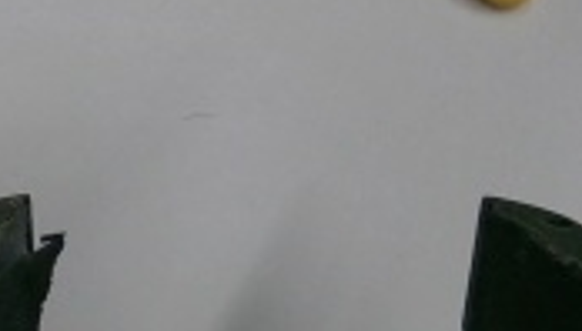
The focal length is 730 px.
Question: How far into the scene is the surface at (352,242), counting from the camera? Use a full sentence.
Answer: Relative to the camera, the surface at (352,242) sits at a depth of 18.5 cm.

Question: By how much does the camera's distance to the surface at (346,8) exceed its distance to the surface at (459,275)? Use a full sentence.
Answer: The depth of the surface at (346,8) exceeds that of the surface at (459,275) by 4.7 cm.

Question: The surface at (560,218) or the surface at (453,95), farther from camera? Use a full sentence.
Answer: Of the surface at (560,218) and the surface at (453,95), the camera is farther from the surface at (453,95).

